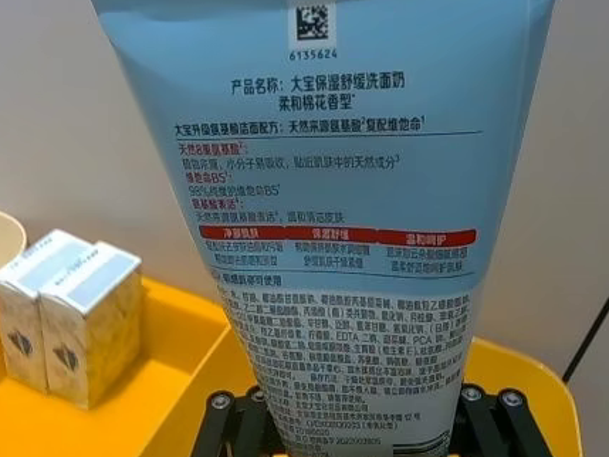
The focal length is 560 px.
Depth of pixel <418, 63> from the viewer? Around 3 in
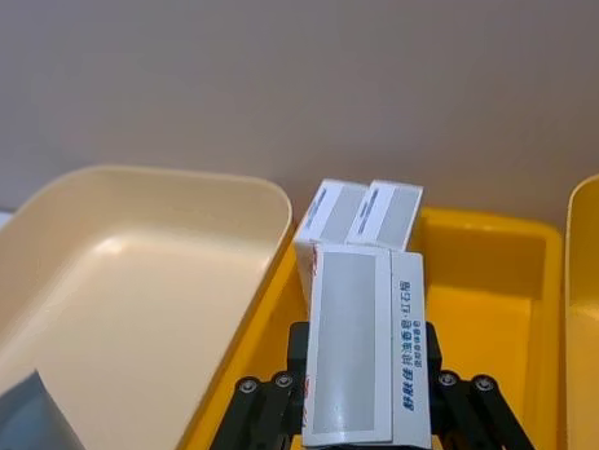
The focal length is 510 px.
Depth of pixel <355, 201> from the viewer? Around 13 in
